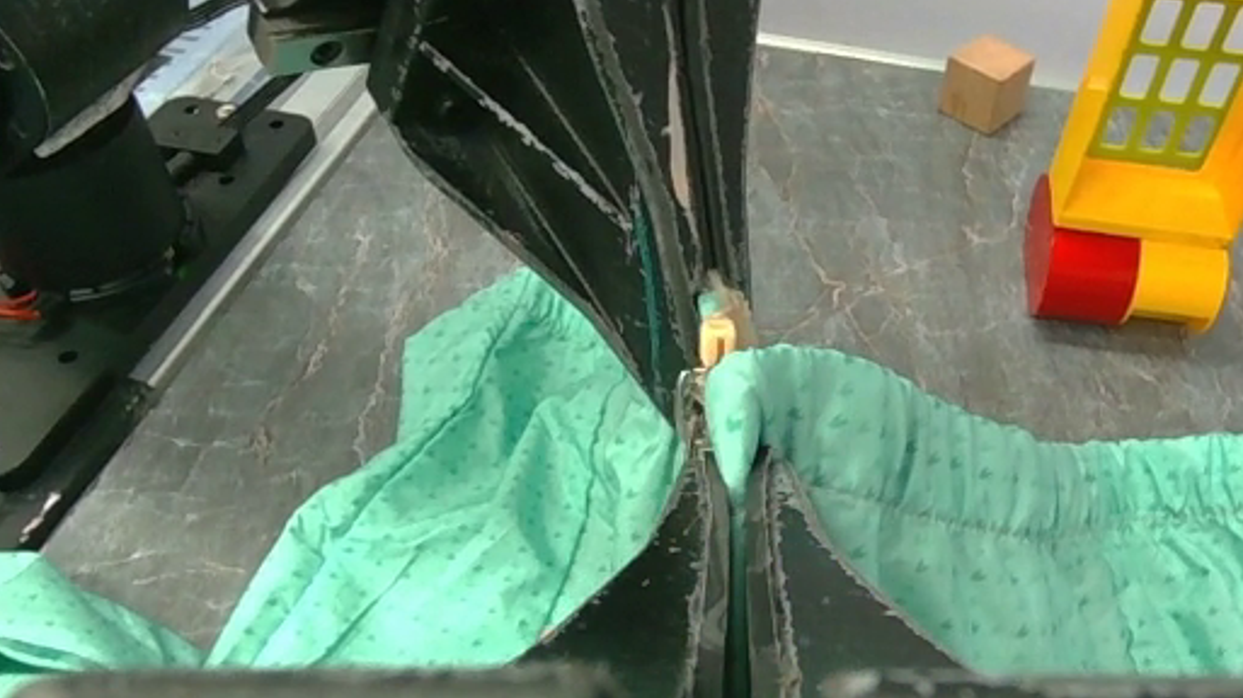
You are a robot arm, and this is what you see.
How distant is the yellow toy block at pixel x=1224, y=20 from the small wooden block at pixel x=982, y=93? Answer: Just about 15 cm.
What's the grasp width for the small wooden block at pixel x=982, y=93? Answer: 4 cm
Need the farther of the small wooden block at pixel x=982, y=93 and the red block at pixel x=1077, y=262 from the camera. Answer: That's the small wooden block.
